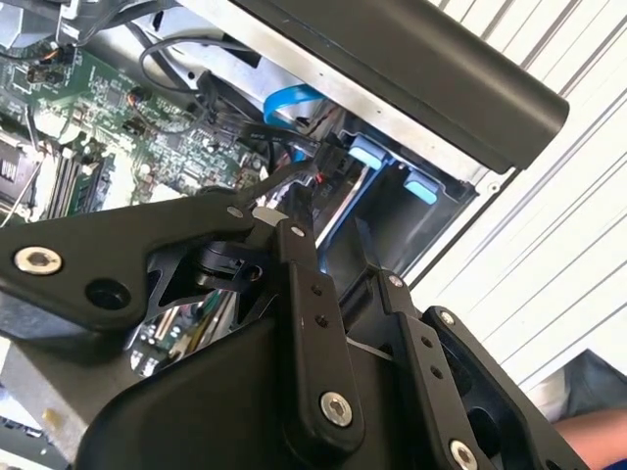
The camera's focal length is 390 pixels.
Comparing the spot at pixel (611, 352) and the spot at pixel (439, 63), the more distant object is the spot at pixel (611, 352).
Relative to the camera, the spot at pixel (203, 158) sits at a depth of 33.8 cm.
Comparing the spot at pixel (403, 296) with the spot at pixel (514, 422), the nearer to the camera is the spot at pixel (514, 422).
Between the spot at pixel (522, 83) and the spot at pixel (355, 418), the object deeper in the scene is the spot at pixel (522, 83).
The 3D distance between the spot at pixel (439, 63) and the spot at pixel (203, 158) comes to 23.7 cm.
